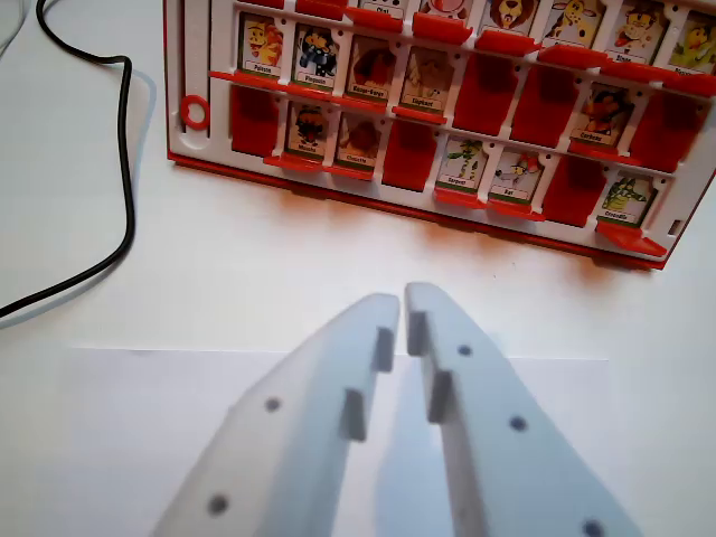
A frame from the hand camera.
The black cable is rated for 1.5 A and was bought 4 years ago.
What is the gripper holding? nothing
Let me know the depth of the elephant card at [425, 78]. Tell me briefly. About 21.2 cm from the camera.
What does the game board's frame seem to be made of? plastic
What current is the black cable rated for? The black cable is rated for 1.5 A.
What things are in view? game board with picture cards, black cable, white paper, table, gripper
